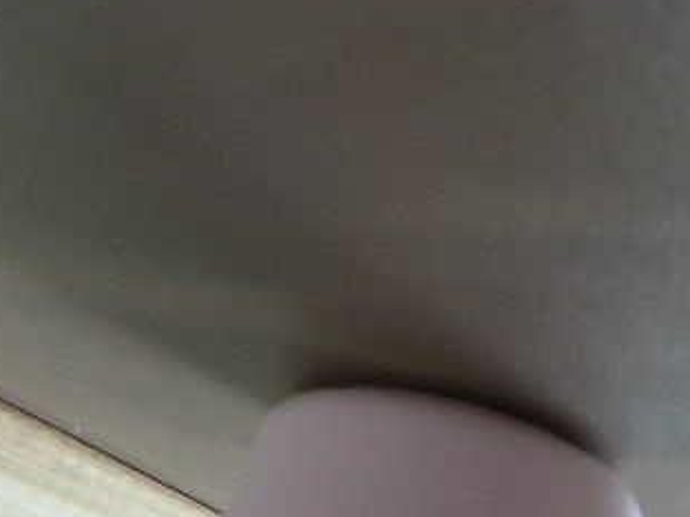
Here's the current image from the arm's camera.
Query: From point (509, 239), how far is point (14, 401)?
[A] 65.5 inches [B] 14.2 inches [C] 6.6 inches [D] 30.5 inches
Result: C
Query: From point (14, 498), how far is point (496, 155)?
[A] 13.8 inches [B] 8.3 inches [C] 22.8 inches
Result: B
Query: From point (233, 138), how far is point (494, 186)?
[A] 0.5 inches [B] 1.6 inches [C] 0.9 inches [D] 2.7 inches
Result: C
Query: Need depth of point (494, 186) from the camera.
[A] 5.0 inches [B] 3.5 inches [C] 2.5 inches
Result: B
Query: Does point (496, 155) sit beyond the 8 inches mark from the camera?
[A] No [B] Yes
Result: A
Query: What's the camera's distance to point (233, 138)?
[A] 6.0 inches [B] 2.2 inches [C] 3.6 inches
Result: C
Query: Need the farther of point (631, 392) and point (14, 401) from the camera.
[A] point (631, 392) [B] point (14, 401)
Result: B
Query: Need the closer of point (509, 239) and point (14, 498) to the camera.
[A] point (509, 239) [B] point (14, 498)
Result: A
